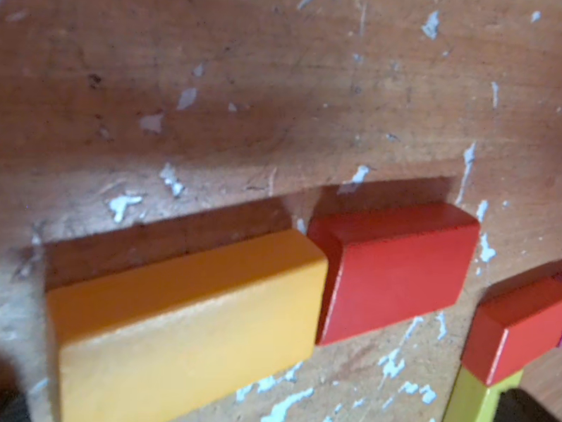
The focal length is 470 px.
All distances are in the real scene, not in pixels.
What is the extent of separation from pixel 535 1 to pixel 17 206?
0.15 meters

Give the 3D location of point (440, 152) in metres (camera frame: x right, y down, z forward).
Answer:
(0.049, -0.018, 0.150)

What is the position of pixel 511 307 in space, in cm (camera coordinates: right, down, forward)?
(9.8, 3.7, 21.5)

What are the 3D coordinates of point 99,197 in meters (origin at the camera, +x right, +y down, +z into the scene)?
(-0.035, -0.003, 0.090)

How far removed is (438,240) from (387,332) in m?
0.05

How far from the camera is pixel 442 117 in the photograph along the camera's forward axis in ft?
0.47

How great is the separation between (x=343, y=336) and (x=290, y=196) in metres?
0.04

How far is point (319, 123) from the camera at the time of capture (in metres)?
0.12

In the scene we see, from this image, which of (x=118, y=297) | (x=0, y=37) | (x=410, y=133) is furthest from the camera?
(x=410, y=133)

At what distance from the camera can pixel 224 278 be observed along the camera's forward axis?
0.10m

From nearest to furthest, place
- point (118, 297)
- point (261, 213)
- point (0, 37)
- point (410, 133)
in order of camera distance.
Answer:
point (0, 37) → point (118, 297) → point (261, 213) → point (410, 133)

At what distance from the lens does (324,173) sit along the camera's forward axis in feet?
0.41

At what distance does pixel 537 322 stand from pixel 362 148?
140 millimetres

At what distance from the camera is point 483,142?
6.37 inches

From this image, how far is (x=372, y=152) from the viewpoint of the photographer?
0.13 metres

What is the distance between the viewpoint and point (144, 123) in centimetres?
8.9

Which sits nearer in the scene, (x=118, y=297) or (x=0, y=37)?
(x=0, y=37)

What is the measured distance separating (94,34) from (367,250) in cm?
8.1

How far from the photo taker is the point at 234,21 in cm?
9.0

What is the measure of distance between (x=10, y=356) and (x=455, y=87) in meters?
0.13

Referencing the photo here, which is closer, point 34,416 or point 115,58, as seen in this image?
point 115,58

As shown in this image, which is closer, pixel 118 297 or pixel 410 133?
pixel 118 297

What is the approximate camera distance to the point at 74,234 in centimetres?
9.1
